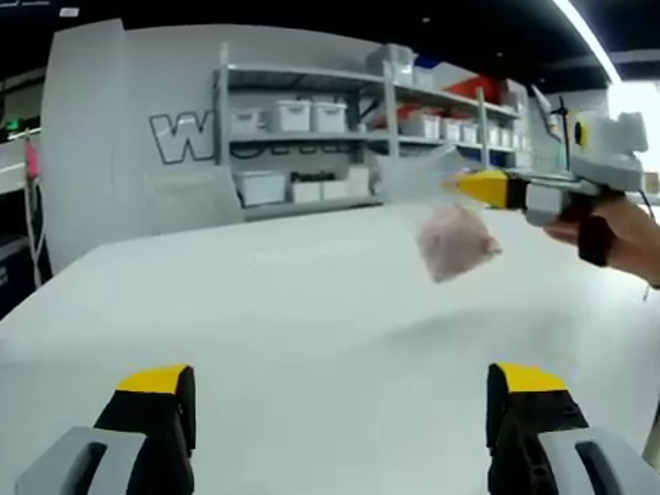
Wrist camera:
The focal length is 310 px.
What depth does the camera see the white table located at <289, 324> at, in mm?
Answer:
Maybe 319 mm.
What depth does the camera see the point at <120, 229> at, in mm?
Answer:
Maybe 2253 mm.
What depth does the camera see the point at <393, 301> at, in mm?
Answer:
Maybe 358 mm.
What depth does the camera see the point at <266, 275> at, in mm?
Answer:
Maybe 498 mm.
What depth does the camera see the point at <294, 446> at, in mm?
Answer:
Maybe 153 mm.
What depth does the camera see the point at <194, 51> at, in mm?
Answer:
Maybe 2286 mm.
